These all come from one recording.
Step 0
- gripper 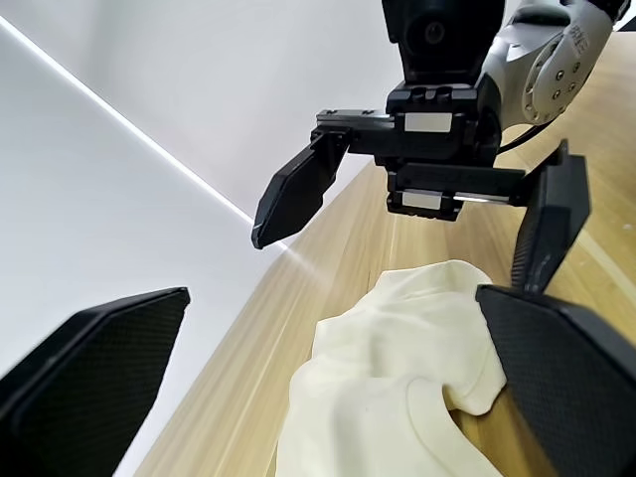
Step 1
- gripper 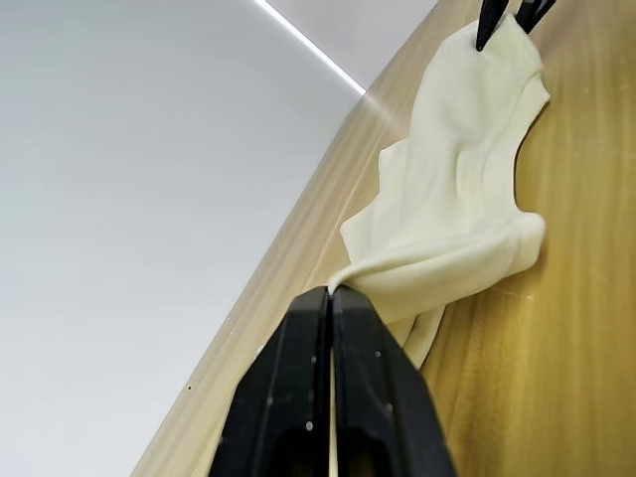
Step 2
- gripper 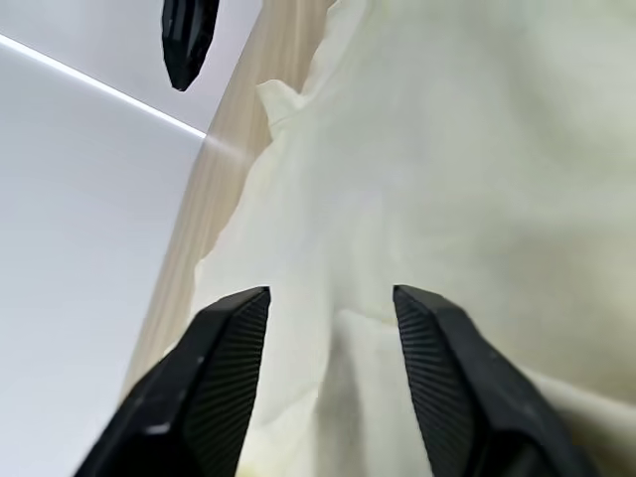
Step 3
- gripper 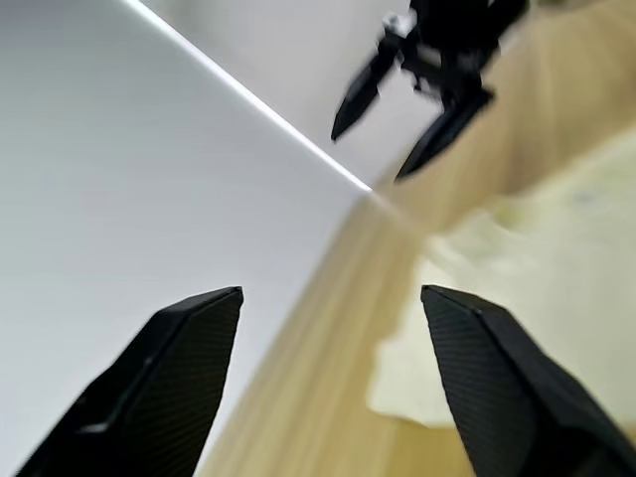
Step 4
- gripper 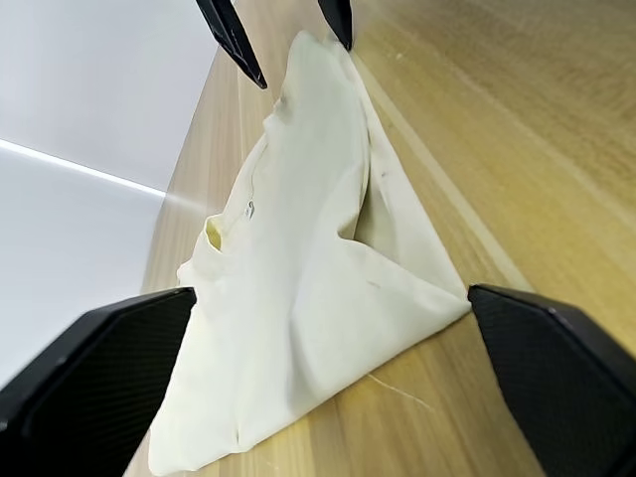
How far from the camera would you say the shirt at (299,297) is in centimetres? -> Depth: 16.9 cm.
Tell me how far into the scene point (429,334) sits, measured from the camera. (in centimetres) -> I'd estimate 10.9 cm.
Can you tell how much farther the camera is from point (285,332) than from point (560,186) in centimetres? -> Approximately 8.2 cm.
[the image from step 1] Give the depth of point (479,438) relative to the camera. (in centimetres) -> Its depth is about 12.1 cm.
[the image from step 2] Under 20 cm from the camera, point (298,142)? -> No
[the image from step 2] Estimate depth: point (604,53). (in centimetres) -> About 9.6 cm.
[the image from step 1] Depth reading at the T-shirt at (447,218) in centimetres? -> That's 16.3 cm.
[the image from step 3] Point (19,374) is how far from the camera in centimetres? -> Somewhere near 50.8 cm.
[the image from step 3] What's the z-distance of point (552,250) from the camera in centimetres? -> 23.3 cm or so.
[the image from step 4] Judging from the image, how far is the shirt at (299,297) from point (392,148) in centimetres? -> Estimated: 9.2 cm.
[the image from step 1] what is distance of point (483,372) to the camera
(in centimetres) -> 13.3 cm from the camera.
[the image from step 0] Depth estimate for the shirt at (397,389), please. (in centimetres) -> Depth: 20.1 cm.
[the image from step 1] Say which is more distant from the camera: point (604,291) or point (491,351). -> Looks like point (491,351).
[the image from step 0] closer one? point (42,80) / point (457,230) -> The closer one is point (457,230).
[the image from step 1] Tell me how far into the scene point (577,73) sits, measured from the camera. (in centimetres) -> Looks like 19.3 cm.
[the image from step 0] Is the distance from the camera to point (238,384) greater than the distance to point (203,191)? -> No
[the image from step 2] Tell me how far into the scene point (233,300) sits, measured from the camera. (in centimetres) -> Around 8.1 cm.
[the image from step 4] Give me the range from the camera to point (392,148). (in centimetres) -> 14.8 cm, roughly.
